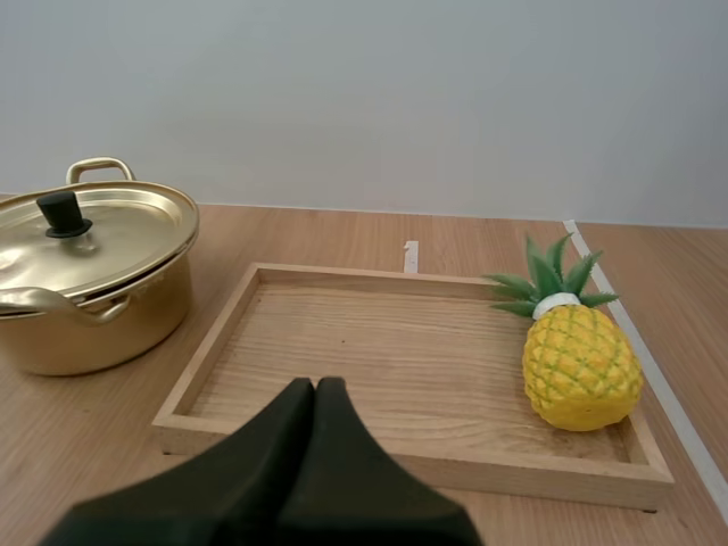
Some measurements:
The range from the camera to the spot at pixel (47,425) is 0.261m.
The spot at pixel (388,221) is at a depth of 0.473m.
The estimated depth of the spot at pixel (44,362) from the camera is 0.275m.
The spot at pixel (40,25) is more remote from the camera than the spot at pixel (132,209) by 0.076m.
The spot at pixel (23,458) appears at a camera distance of 0.243m.
The distance of the spot at pixel (132,209) from the spot at pixel (40,25) is about 0.239m.
